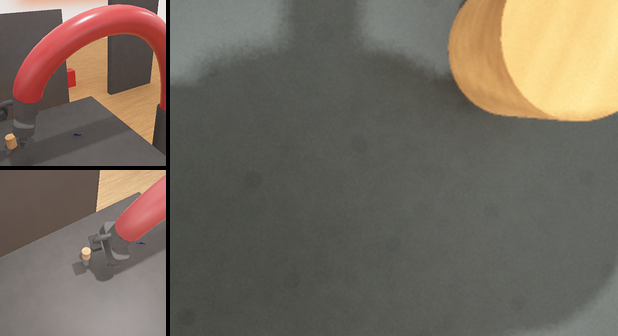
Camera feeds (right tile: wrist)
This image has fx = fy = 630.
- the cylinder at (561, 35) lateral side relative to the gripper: Right
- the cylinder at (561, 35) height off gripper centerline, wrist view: Up: 1.5 inches
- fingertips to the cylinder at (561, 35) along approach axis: 1.2 inches
